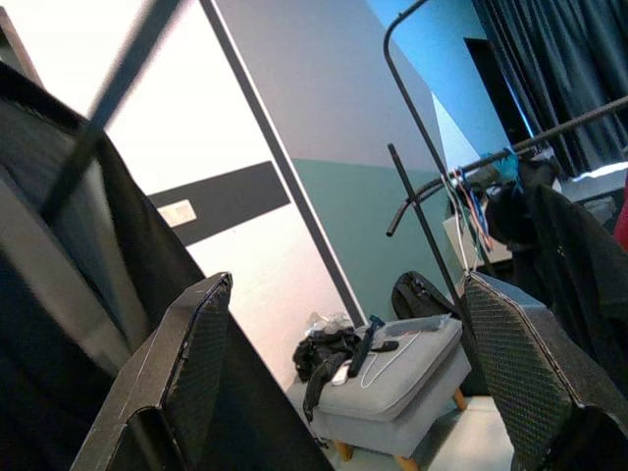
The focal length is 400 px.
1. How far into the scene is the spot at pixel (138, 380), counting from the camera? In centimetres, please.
about 7.3 cm
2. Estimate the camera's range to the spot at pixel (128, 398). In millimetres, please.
about 70 mm
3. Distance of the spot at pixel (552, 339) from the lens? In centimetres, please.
about 7.9 cm
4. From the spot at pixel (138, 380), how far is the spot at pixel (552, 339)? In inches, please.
about 3.2 in
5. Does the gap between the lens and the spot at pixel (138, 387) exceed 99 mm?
nope
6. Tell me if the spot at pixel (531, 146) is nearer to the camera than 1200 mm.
yep
